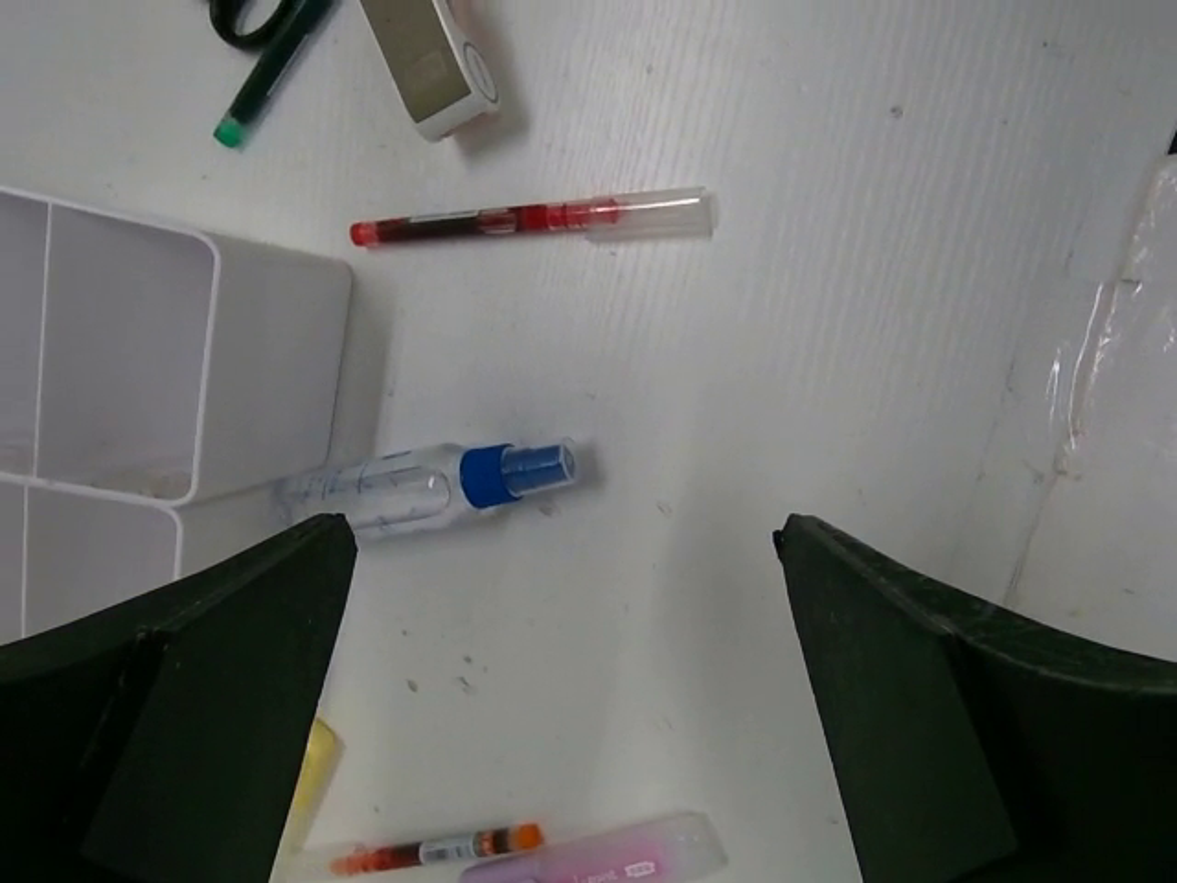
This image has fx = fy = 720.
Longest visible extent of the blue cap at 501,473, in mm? It's 42 mm long.
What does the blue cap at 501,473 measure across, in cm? 1.8 cm, roughly.
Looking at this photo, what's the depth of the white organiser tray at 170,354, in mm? Close to 276 mm.
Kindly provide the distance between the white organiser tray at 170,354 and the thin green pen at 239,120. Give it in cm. Straight line: 10.3 cm.
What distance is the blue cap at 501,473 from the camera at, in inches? Estimated at 10.2 in.
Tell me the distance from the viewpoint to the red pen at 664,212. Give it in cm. I'd say 24.7 cm.
